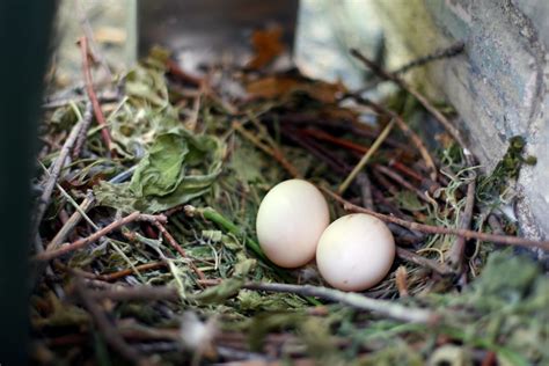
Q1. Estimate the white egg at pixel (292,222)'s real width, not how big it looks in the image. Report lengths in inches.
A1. 1.2

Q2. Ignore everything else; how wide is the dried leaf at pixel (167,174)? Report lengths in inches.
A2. 1.3

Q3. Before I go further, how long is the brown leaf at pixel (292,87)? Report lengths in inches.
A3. 2.2

